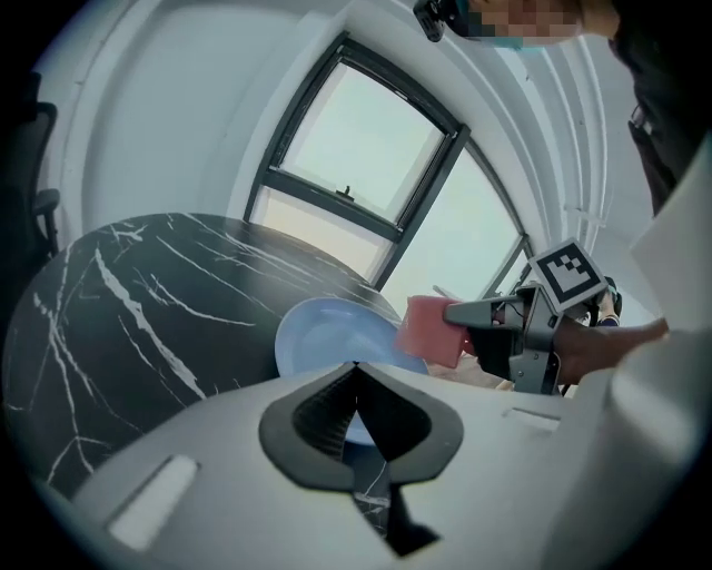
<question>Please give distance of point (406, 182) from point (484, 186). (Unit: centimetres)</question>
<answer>77.5</answer>
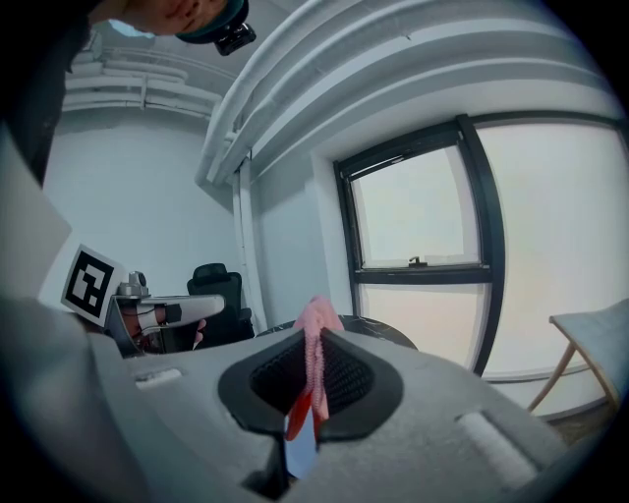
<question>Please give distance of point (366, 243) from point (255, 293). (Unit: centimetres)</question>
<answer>97.1</answer>
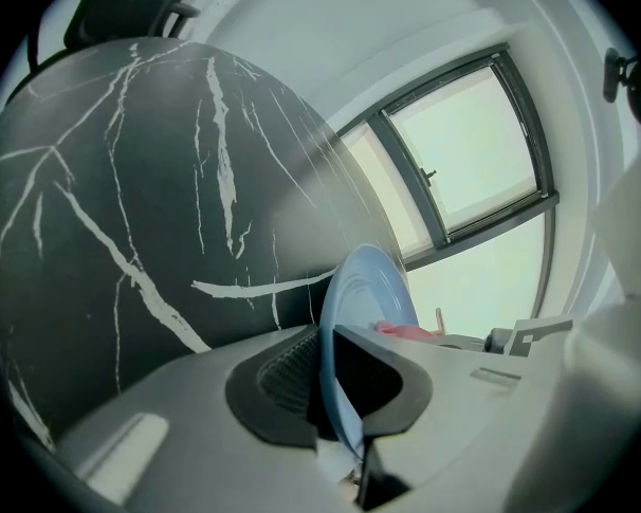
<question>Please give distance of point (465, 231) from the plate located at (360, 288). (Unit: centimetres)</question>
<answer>103.4</answer>
